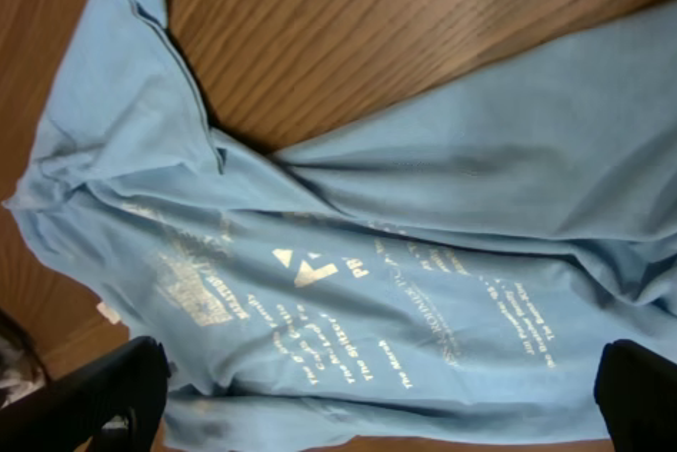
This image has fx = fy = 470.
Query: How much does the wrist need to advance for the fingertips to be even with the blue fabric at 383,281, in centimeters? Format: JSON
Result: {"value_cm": 20.1}
